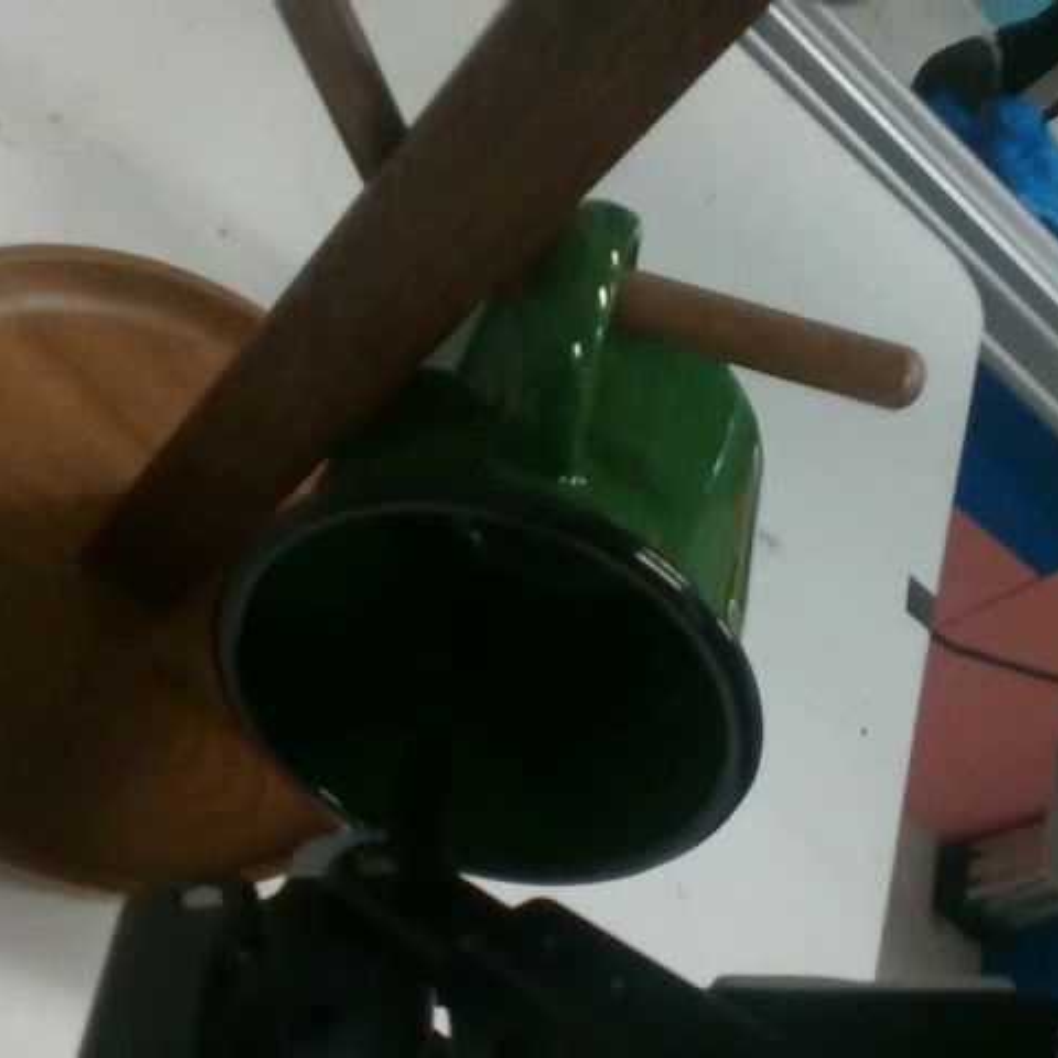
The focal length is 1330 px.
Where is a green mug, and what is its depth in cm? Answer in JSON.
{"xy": [490, 622], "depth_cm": 28.6}
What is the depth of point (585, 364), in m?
0.201
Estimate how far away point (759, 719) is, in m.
0.214
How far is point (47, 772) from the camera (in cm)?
26.7
